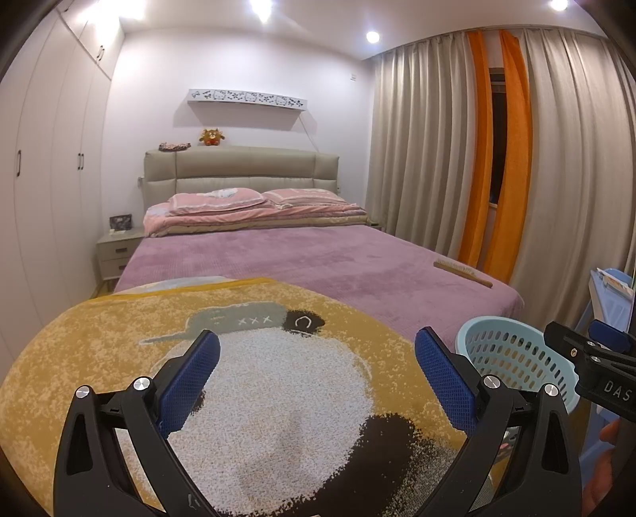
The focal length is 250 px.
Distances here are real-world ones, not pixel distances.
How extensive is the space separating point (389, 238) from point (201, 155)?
65.67 inches

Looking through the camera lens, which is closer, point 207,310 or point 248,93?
point 207,310

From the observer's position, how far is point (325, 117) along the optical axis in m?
2.324

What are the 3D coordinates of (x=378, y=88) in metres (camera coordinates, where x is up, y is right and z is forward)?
(2.053, 0.700, 2.264)

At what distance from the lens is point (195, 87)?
1.592m

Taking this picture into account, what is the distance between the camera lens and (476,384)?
2.49 inches

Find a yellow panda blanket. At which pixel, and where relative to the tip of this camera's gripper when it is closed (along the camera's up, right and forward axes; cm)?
(119,338), offset (-6.0, -25.2, 9.2)

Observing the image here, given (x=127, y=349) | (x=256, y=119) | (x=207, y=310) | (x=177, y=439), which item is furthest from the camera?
(x=256, y=119)

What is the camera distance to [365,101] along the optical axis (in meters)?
2.444

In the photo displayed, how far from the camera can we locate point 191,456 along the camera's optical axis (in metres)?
0.127

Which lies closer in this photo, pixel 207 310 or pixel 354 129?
pixel 207 310

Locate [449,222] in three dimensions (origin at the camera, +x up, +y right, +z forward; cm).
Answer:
(34.9, 110.3, 182.7)

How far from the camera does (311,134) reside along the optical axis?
2.334 meters

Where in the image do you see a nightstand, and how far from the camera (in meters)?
[117,249], 1.482 meters

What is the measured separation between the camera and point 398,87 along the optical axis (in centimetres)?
201.6

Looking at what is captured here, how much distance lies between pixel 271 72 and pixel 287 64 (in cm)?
21.0

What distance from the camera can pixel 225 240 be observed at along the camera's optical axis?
1308 mm

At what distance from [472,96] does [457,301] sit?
1.774m

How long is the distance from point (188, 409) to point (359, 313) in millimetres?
290
